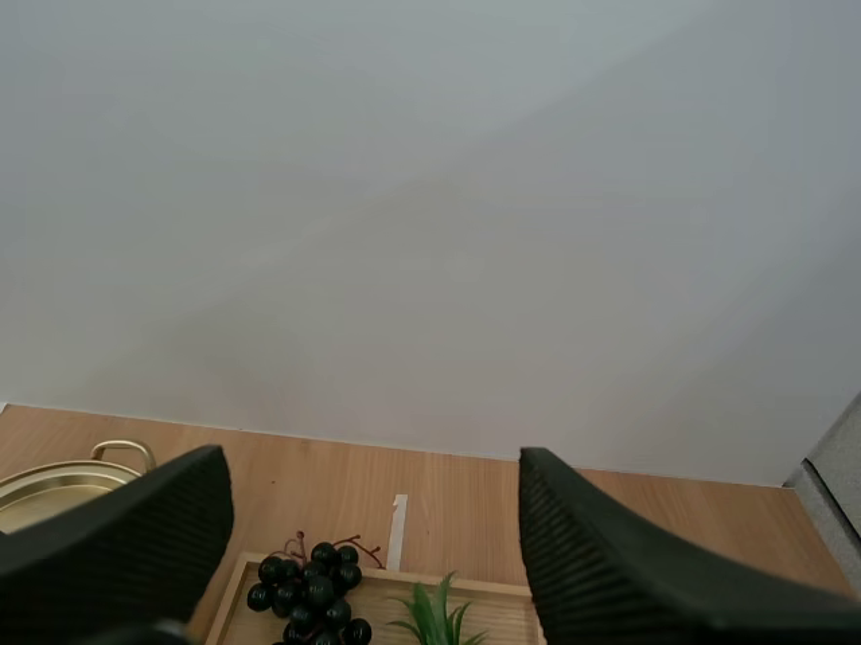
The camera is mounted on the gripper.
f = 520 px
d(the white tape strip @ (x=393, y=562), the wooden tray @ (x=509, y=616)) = 11 cm
